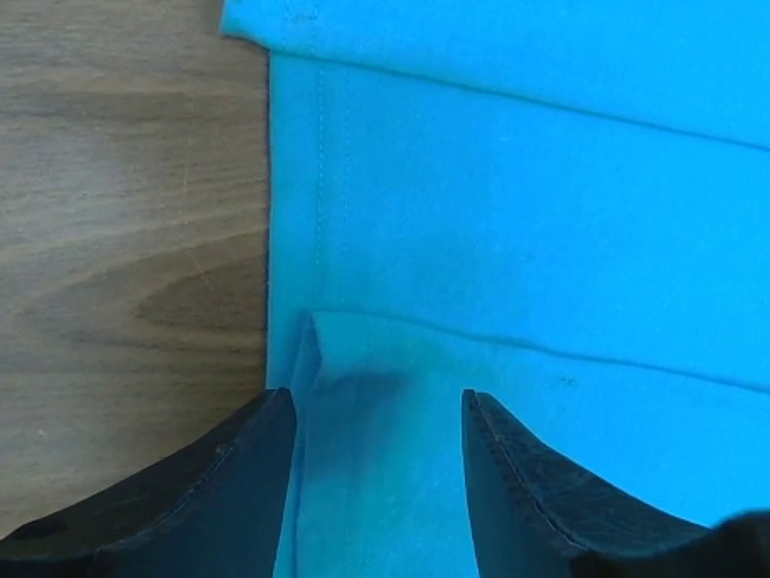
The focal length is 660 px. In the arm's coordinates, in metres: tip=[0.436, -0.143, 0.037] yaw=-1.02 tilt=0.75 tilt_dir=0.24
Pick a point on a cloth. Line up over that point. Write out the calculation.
Cloth: at (639, 149)
Spot straight below the gripper: (362, 386)
Offset right in the image ~ 0.077 m
Offset up in the image ~ 0.058 m
Image right, in the arm's axes = (cos(yaw), sin(yaw)) = (cos(-1.02), sin(-1.02)) = (0.523, -0.852)
Image up, in the arm's axes = (-sin(yaw), cos(yaw)) = (0.852, 0.523)
Move = offset right * image right + offset up * image up = 0.077 * (0.523, -0.852) + 0.058 * (0.852, 0.523) = (0.090, -0.035) m
Goal = tip + move = (0.436, -0.143) + (0.090, -0.035) = (0.526, -0.178) m
Length of the move = sqrt(0.090**2 + (-0.035)**2) = 0.097 m
Lined up already (within 0.02 m)? 0.097 >= 0.02, so no
